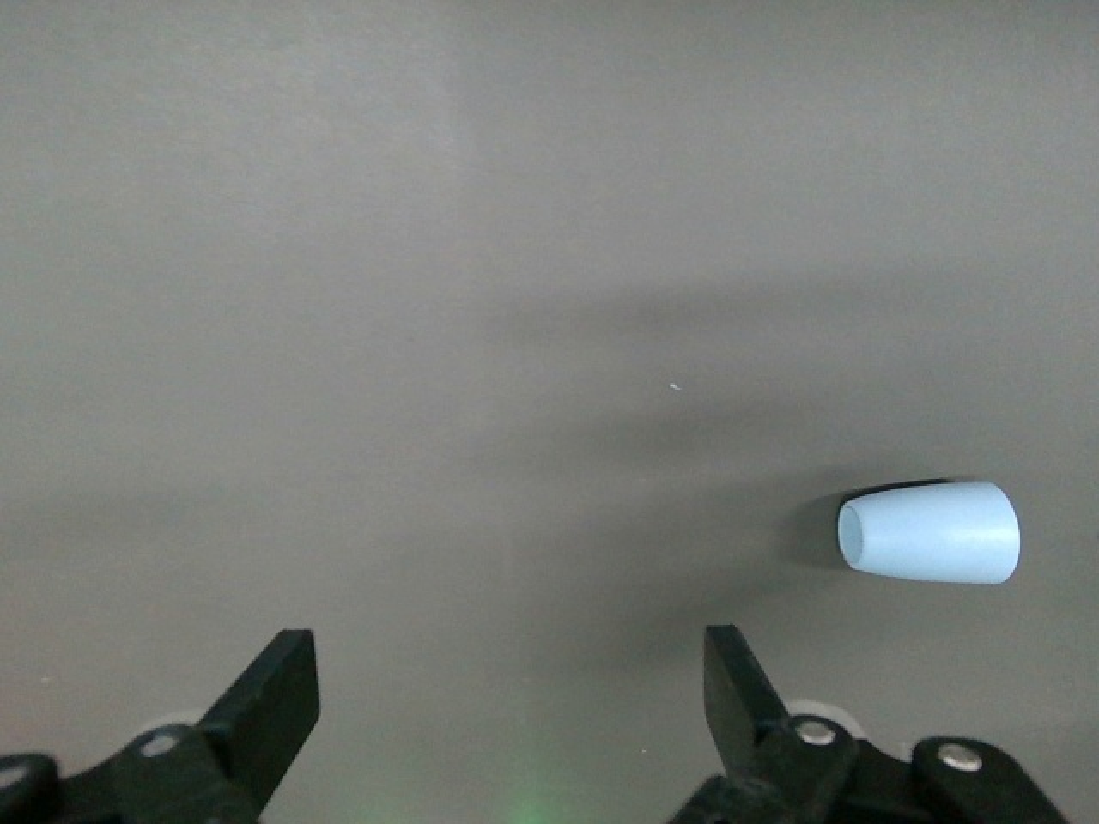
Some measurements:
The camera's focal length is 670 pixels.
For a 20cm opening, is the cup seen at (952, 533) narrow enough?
yes

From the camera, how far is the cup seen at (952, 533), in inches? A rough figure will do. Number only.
19

